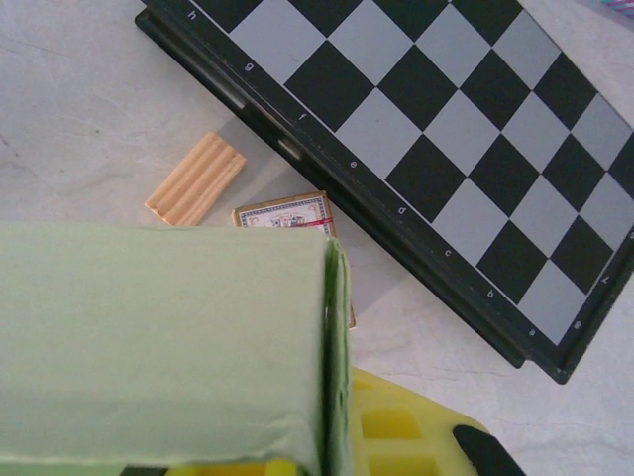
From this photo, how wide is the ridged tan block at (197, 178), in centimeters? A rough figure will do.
About 3 cm across.
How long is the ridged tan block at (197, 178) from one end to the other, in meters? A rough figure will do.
About 0.06 m, I think.
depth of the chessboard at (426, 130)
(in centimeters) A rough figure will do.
About 24 cm from the camera.
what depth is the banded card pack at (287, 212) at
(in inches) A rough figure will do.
Approximately 9 in.
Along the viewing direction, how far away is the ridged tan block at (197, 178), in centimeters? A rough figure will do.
I'd say 23 cm.
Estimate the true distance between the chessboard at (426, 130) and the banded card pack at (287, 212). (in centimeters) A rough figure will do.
Roughly 10 cm in a straight line.
